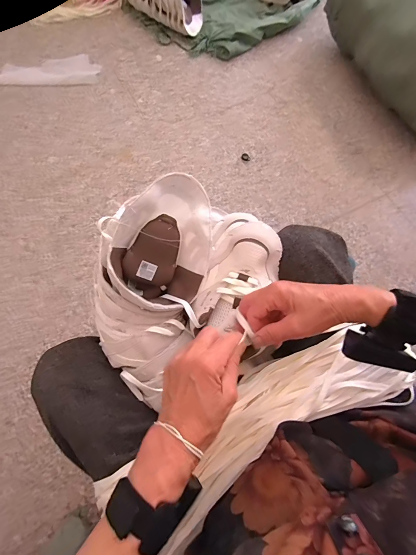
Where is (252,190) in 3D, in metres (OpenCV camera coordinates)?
(0.151, -0.298, 0.976)

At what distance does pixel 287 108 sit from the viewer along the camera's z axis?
42.08 inches

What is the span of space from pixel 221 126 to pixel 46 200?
675mm

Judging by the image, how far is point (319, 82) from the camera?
1.119 metres

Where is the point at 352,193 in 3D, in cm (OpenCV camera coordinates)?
(49.6, -28.8, 98.2)

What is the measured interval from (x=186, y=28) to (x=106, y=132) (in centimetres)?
59.6

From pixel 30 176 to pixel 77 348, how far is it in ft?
2.710

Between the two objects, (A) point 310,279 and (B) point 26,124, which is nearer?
(A) point 310,279

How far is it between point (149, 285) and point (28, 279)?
590 millimetres

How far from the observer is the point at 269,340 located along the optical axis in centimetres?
33.8

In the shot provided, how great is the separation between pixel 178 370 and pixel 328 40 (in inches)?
59.43

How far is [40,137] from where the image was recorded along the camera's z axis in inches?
40.95

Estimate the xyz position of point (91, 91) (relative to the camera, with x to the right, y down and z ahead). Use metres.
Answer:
(-0.459, -0.737, 1.095)

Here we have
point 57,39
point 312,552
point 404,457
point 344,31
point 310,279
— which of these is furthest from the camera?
point 57,39

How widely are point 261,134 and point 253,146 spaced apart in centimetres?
6.7

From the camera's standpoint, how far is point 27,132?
1.044 m

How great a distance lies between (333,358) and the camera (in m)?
0.391

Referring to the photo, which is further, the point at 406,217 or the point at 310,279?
the point at 406,217

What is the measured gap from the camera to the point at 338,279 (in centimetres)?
41.2

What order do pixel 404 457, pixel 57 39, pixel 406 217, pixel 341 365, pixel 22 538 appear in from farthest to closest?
pixel 57 39, pixel 406 217, pixel 22 538, pixel 341 365, pixel 404 457

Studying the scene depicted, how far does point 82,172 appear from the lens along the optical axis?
38.71 inches

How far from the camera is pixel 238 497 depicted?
303 mm

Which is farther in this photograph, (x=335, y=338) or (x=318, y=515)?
(x=335, y=338)
